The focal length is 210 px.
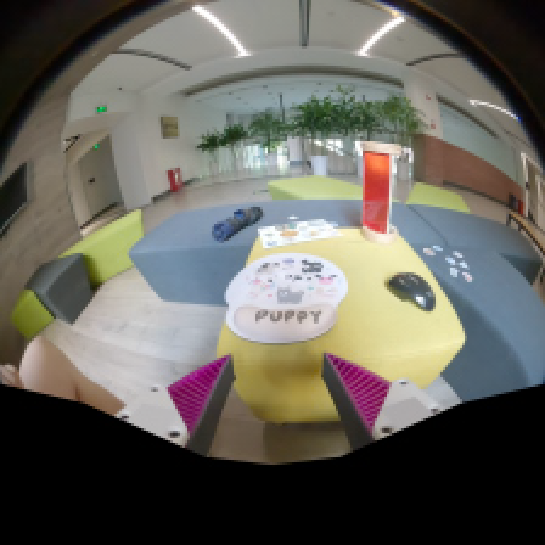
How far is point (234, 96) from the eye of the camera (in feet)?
16.806

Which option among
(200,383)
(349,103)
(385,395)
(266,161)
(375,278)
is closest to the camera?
(385,395)

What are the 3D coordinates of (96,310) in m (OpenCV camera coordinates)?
(-1.214, 0.263, 1.052)

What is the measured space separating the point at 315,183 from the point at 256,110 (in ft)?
20.934

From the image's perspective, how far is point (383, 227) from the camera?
1.550 ft

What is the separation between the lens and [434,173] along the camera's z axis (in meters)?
3.421

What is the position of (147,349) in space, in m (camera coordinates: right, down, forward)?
(-0.571, 0.350, 0.797)

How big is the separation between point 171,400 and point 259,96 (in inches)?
304.58

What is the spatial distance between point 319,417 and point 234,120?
25.650 ft

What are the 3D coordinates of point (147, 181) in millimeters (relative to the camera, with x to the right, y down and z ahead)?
(-2831, -2043, 3857)

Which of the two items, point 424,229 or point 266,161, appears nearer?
point 424,229

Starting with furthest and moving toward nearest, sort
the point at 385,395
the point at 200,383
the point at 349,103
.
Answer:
the point at 349,103, the point at 200,383, the point at 385,395

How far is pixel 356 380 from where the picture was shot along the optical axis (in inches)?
4.10

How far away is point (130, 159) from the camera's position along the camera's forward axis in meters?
3.487

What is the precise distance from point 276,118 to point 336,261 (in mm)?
6586

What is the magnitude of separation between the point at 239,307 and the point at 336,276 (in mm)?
191

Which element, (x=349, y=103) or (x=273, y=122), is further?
(x=273, y=122)

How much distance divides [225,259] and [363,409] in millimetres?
717

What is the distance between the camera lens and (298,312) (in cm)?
30.2

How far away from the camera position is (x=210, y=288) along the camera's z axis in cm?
89.6

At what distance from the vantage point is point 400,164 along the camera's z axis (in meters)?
3.538

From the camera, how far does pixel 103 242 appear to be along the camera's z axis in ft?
3.946

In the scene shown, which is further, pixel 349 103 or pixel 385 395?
pixel 349 103
